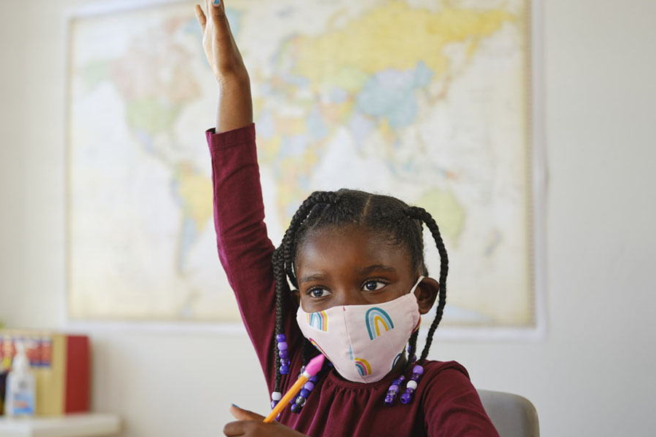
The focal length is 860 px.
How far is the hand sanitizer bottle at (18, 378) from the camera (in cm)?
265.4
